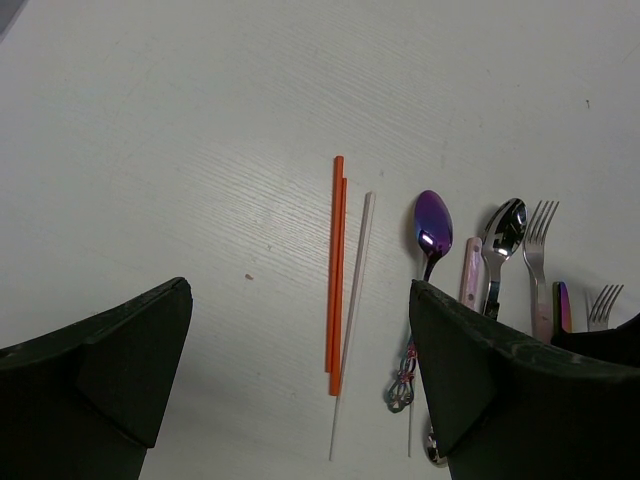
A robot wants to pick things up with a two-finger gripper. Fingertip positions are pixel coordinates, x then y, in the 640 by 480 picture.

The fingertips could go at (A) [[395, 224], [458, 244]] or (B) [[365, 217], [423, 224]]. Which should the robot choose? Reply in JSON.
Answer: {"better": "A", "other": "finger_hits_object"}

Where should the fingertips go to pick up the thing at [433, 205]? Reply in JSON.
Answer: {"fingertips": [[399, 229], [457, 233]]}

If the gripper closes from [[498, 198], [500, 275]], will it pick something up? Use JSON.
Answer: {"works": false, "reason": "slips"}

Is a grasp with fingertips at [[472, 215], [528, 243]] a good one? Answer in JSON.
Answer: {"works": true}

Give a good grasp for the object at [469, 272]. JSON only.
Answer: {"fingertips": [[476, 229], [517, 253]]}

